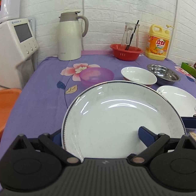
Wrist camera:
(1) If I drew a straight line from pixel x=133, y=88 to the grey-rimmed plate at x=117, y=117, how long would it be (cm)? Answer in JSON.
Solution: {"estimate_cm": 5.6}
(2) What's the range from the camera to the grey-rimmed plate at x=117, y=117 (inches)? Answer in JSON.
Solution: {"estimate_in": 6.5}
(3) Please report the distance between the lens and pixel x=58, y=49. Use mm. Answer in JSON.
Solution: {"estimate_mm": 522}
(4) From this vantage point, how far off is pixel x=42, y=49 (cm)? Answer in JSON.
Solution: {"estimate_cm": 59.1}
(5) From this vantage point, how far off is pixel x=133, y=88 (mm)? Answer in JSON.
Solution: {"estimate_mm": 180}
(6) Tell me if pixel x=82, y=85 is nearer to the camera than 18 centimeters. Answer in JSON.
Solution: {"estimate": false}
